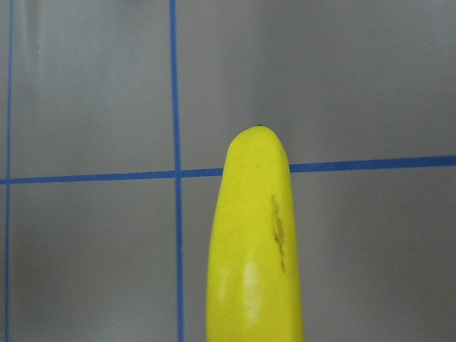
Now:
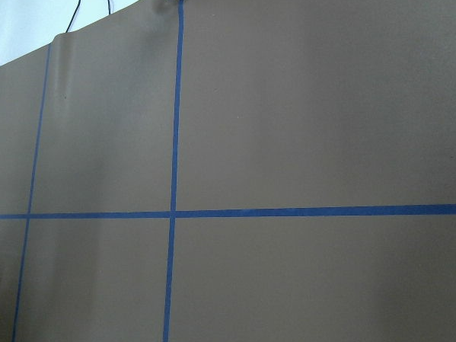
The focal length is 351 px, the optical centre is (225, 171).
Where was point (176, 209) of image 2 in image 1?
[182, 168]
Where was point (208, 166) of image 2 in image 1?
[215, 121]
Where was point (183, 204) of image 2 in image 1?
[187, 163]
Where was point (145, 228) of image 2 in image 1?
[146, 189]
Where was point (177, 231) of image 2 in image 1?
[183, 191]
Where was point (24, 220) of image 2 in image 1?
[4, 186]
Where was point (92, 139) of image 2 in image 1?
[75, 95]
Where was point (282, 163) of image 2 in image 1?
[298, 116]
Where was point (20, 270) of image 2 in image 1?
[6, 239]
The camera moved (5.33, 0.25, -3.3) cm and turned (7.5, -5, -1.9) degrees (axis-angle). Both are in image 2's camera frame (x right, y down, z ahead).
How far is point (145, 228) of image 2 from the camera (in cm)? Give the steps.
In image 1: (146, 189)
Lens distortion: small
With the camera's turn undone = (146, 189) rotated by (-7.5, 5, 1.9) degrees = (175, 233)
Disparity in x = 175 - 145 = 30 px
Pixels from centre = 175 - 225 = -50 px
Depth = (focal length · move right - pixels from centre · move ahead) / disparity = (351 · 5.33 - (-50) · (-3.3)) / 30 = (1870.83 - 165) / 30 = 1705.83 / 30 = 56.9 cm
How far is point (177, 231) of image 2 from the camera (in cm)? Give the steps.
In image 1: (183, 191)
Lens distortion: small
With the camera's turn undone = (183, 191) rotated by (-7.5, 5, 1.9) degrees = (212, 237)
Disparity in x = 212 - 177 = 35 px
Pixels from centre = 212 - 225 = -13 px
Depth = (focal length · move right - pixels from centre · move ahead) / disparity = (351 · 5.33 - (-13) · (-3.3)) / 35 = (1870.83 - 42.9) / 35 = 1827.93 / 35 = 52.2 cm
